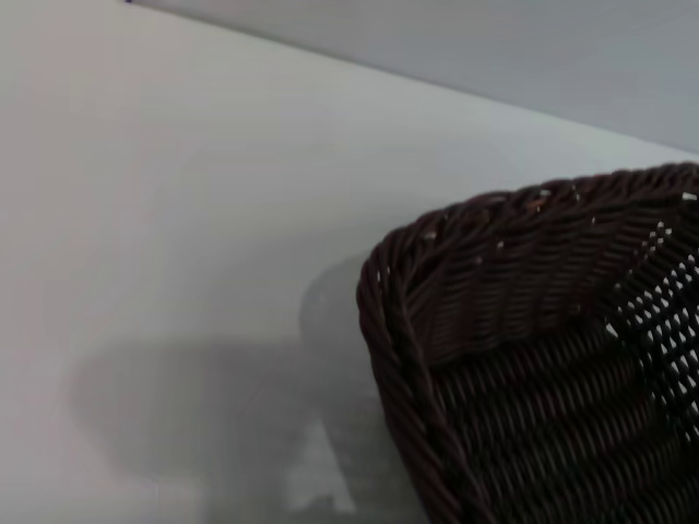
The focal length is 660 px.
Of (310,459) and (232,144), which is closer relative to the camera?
(310,459)

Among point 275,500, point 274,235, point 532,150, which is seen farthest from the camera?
point 532,150

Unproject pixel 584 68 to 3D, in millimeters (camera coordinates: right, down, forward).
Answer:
(148, -121, 411)

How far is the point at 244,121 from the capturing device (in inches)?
14.70

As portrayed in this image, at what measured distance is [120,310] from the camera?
0.29 meters

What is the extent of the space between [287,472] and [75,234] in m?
0.14

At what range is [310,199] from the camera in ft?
1.17

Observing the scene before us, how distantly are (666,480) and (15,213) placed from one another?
0.33 meters

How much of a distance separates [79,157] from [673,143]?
38.4 centimetres

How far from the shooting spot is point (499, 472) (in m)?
0.30

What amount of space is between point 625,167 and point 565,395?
7.30 inches

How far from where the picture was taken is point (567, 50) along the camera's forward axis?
15.79 inches

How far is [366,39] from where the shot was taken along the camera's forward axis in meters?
0.40

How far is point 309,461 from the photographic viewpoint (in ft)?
0.93

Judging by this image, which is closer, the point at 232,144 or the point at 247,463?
the point at 247,463

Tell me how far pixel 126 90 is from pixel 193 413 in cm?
18.5

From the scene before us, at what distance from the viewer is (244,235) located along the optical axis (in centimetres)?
33.4

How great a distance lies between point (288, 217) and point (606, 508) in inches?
8.08

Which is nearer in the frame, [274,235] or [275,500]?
[275,500]

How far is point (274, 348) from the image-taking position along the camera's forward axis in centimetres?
30.5

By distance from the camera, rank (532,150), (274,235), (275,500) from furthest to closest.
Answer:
(532,150)
(274,235)
(275,500)

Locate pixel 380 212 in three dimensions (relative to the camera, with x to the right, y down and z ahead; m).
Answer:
(0.021, -0.029, 0.365)

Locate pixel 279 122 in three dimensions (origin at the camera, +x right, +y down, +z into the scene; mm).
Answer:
(-36, -81, 380)
